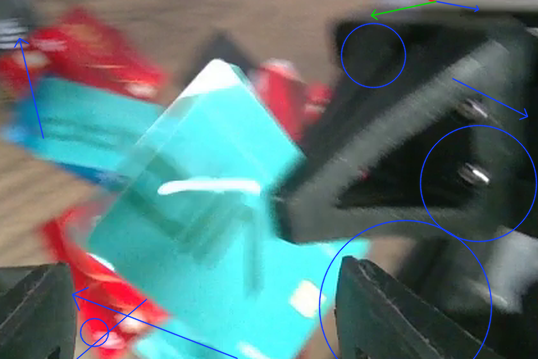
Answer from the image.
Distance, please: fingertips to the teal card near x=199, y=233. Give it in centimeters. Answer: 2.7
